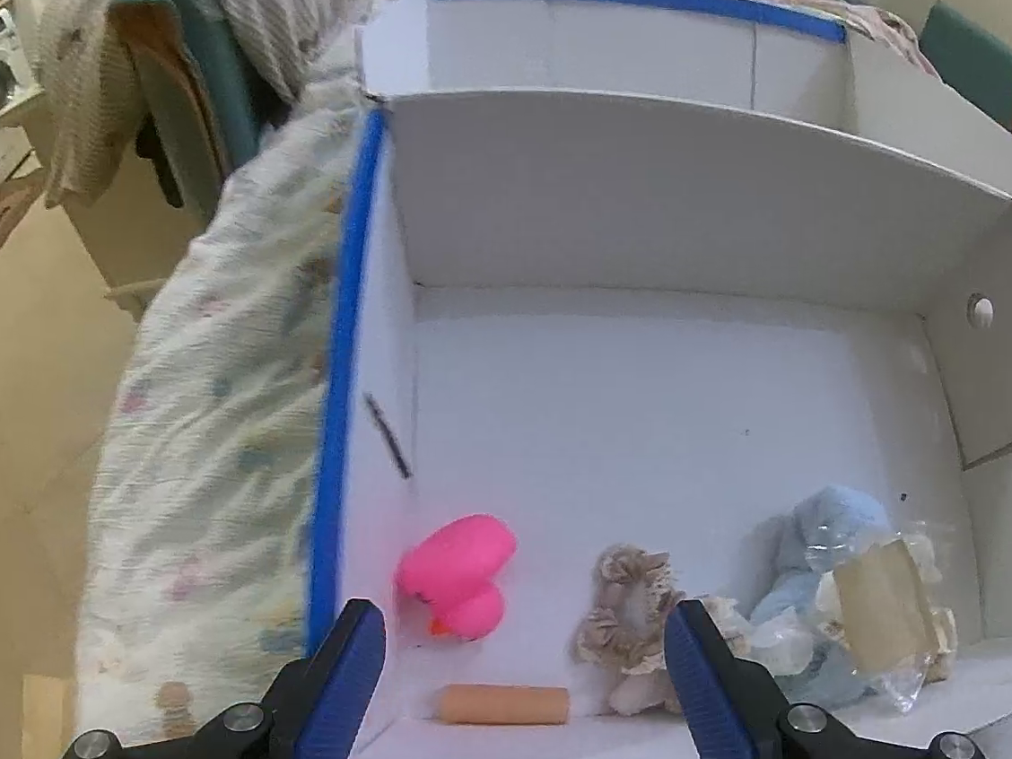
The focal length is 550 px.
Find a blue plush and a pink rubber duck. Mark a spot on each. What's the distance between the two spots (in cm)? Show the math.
Blue plush: at (827, 553), depth ≈ 20.9 cm
Pink rubber duck: at (464, 575), depth ≈ 20.7 cm
Gap in the image plane ≈ 15.3 cm
Depth gap = 20.9 − 20.7 = 0.2 cm
Straight-line distance = √(gap in the image plane² + depth gap²) = √(15.3² + 0.2²) = 15.3 cm
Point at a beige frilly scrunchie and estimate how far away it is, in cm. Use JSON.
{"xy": [630, 615], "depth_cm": 22.4}
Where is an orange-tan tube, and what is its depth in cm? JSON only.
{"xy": [504, 705], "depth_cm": 20.6}
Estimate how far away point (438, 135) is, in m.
0.188
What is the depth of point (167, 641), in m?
0.210
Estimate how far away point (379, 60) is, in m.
0.177
